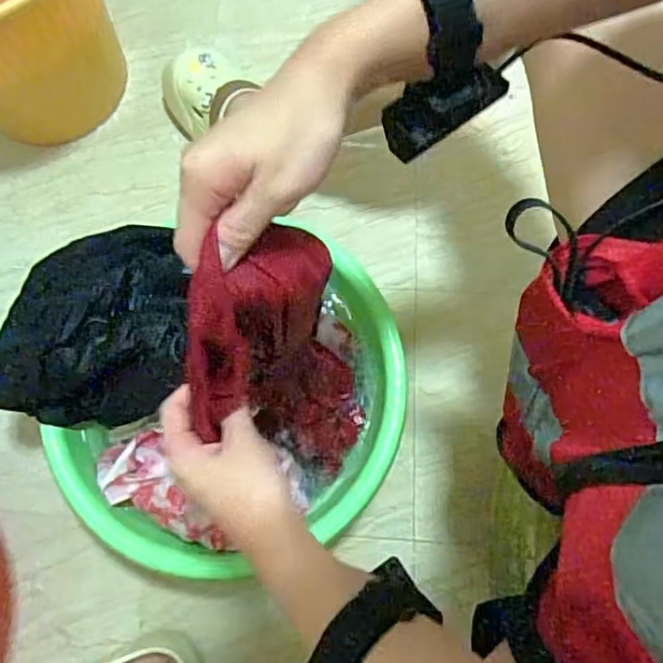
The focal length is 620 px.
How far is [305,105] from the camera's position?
0.280 metres

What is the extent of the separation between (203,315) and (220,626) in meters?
0.493

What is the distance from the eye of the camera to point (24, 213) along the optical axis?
797mm

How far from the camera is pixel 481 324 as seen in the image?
0.787m

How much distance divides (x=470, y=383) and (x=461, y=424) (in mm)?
51

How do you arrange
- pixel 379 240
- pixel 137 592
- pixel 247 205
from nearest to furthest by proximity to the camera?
1. pixel 247 205
2. pixel 137 592
3. pixel 379 240

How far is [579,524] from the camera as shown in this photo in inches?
13.35

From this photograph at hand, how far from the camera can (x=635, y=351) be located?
0.333 m

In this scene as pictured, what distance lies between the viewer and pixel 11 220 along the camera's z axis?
0.792 meters

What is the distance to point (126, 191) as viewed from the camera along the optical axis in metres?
0.811

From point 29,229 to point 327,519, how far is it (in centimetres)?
53.4

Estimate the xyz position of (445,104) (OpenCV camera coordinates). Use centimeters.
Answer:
(6.0, -12.1, 32.3)

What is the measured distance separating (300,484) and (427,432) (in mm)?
181

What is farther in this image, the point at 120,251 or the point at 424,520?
the point at 424,520

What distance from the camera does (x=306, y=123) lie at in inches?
11.03

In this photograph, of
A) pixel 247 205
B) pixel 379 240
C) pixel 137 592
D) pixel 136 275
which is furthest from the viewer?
pixel 379 240

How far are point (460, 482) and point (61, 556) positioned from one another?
46.6 cm

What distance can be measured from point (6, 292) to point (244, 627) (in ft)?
1.604

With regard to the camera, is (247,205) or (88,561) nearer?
(247,205)

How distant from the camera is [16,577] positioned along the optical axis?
2.336 ft

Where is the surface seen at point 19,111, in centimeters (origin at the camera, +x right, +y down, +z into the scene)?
(-39.9, -28.1, 75.3)

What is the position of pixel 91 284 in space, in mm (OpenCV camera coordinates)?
(-237, -47, 599)
